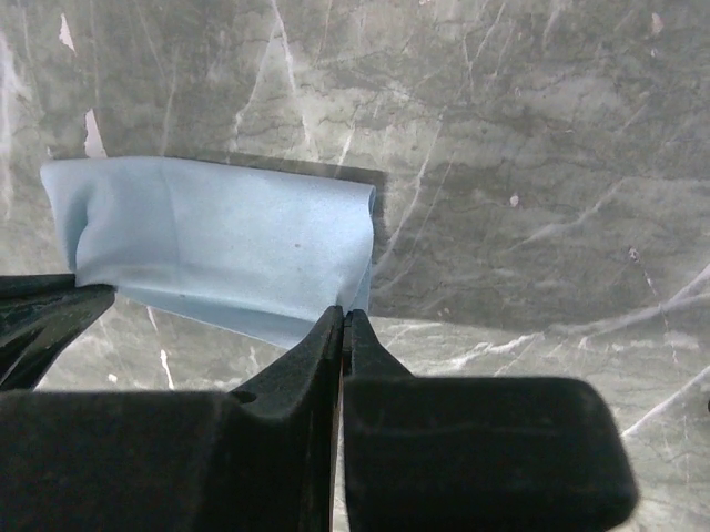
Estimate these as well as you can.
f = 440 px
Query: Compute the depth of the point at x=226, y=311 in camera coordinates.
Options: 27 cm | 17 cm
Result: 17 cm
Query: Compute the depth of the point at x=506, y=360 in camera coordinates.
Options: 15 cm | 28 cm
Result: 15 cm
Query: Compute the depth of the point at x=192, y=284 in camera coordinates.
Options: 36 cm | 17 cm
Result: 17 cm
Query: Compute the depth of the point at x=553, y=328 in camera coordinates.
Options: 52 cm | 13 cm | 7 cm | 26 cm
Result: 13 cm
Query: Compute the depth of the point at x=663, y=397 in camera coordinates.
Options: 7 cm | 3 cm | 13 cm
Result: 13 cm
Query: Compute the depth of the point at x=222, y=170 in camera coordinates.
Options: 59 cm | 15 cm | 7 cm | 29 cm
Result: 15 cm
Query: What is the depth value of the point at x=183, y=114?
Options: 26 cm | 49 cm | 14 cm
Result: 14 cm
